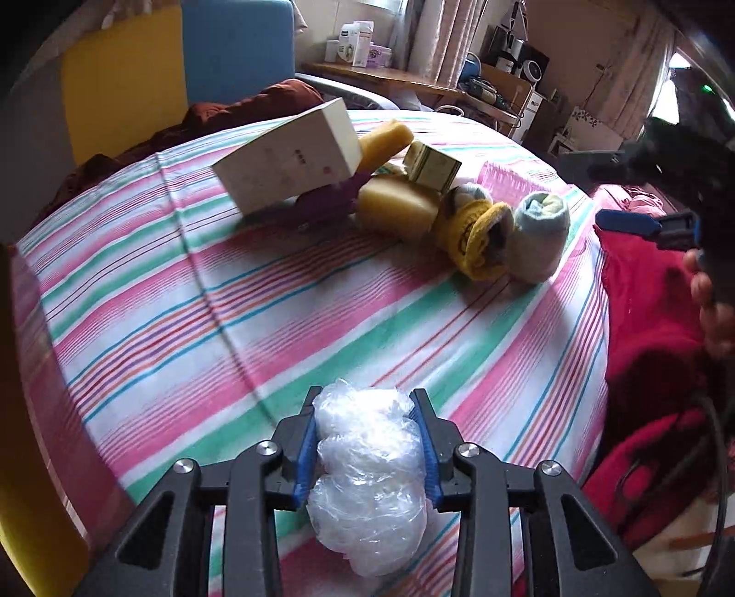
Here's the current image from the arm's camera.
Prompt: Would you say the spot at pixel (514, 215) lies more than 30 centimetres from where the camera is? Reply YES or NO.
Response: NO.

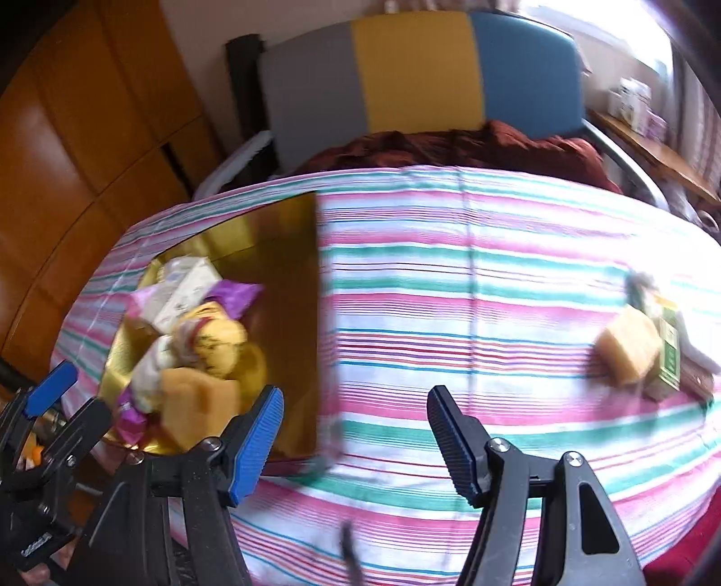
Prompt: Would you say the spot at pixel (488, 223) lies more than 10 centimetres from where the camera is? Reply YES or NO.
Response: YES.

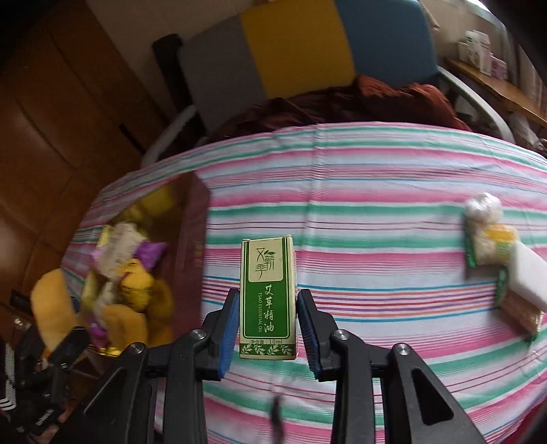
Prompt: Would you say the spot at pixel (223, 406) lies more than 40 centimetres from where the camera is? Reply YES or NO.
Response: NO.

